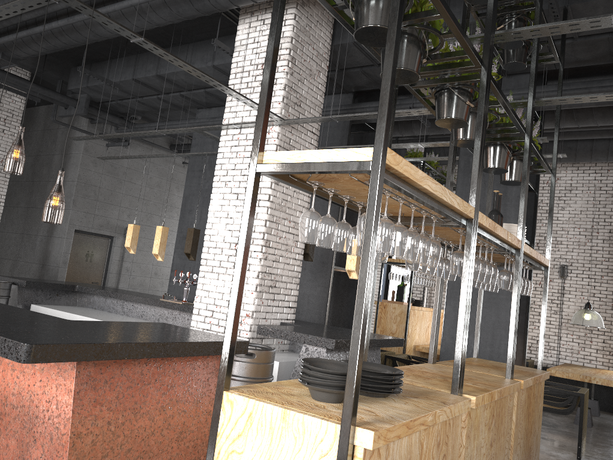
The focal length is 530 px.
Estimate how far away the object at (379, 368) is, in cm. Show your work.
Opposite edges: (361, 367), (403, 371)
True size ≈ 19.7 cm
Size in pixels = √((403 - 361)² + (371 - 367)²) = 42 px
Depth = focal length × true size / size in pixels = 530 × 19.7 / 42 = 248.6 cm
